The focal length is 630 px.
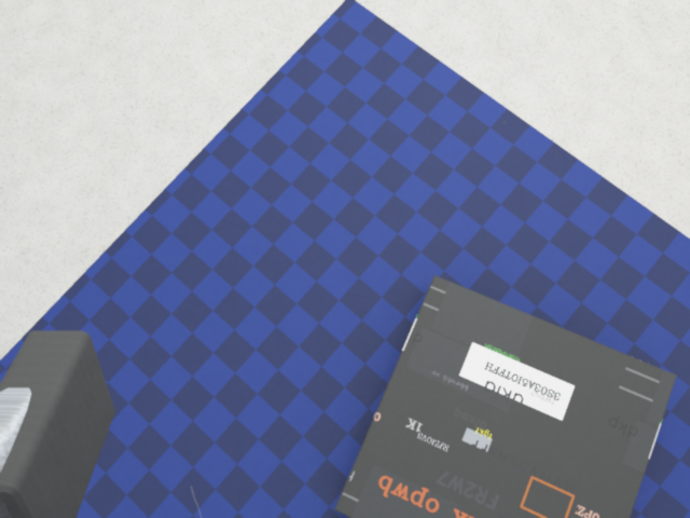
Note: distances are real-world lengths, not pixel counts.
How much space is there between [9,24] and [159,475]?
1.558 meters

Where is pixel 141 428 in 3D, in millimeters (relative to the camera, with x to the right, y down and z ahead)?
(-132, 110, 409)

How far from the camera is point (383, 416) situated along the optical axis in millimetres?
371

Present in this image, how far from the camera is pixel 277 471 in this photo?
397 mm

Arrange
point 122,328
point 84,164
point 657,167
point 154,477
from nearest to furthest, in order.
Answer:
point 154,477 → point 122,328 → point 657,167 → point 84,164

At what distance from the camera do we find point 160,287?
0.432 metres

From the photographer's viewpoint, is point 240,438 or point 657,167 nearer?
point 240,438

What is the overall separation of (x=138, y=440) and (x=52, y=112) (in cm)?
132.1

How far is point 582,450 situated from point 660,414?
0.161 feet

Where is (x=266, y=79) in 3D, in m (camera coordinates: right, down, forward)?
(-0.184, -0.422, 1.487)

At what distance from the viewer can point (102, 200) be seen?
1441 millimetres

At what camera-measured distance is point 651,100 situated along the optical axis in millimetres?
1402

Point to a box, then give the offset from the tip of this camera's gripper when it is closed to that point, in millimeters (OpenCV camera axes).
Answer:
(506, 420), offset (83, 76, 271)

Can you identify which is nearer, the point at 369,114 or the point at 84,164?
the point at 369,114

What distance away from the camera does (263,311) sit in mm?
423

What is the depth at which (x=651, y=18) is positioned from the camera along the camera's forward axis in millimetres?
1452

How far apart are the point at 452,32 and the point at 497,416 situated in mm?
1286

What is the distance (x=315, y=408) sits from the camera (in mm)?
404
